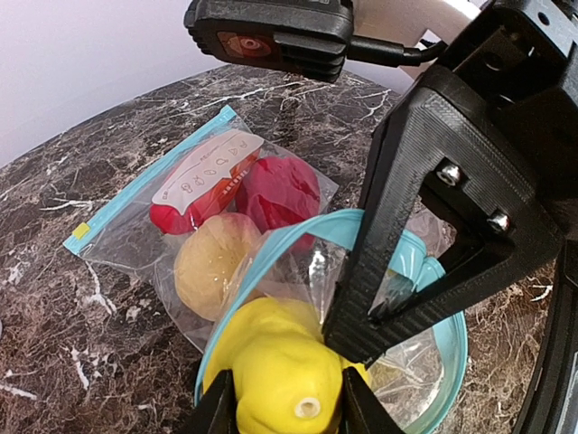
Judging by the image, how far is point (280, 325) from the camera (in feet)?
0.316

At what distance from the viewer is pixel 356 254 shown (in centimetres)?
8.8

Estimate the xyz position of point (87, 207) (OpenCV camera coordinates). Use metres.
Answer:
(-0.227, -0.013, 0.315)

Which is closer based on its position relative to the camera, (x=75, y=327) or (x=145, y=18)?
(x=75, y=327)

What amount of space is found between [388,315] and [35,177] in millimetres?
467

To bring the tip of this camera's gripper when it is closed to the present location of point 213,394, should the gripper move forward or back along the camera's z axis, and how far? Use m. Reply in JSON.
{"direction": "back", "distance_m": 0.018}

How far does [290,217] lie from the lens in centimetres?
24.3

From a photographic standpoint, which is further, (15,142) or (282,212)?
(15,142)

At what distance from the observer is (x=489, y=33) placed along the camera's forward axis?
52mm

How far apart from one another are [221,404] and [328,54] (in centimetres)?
10.2

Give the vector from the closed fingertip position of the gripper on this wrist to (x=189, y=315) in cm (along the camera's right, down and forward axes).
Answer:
(-8.0, 2.7, 15.2)

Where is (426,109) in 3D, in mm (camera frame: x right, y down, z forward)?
(37, -27, 69)

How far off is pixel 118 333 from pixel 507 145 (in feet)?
0.918

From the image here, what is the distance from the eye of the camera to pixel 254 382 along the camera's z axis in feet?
0.241

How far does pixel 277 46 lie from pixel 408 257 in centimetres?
7.6

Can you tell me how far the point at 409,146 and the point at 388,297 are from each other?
46mm

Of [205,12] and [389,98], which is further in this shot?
[389,98]

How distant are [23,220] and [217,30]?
14.62 inches

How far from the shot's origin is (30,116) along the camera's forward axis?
0.380m

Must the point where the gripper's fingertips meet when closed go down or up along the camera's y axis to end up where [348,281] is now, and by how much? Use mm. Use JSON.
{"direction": "up", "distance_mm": 35}

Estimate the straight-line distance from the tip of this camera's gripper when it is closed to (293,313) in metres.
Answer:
0.024

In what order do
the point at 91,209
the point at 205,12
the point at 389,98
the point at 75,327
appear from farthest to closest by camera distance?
1. the point at 389,98
2. the point at 91,209
3. the point at 75,327
4. the point at 205,12

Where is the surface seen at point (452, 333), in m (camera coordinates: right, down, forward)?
(0.061, 0.040, 0.093)

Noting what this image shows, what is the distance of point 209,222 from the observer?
0.714 ft

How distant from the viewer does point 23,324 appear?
0.212m

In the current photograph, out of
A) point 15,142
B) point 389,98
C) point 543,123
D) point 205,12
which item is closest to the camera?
point 543,123

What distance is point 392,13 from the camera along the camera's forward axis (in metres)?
0.081
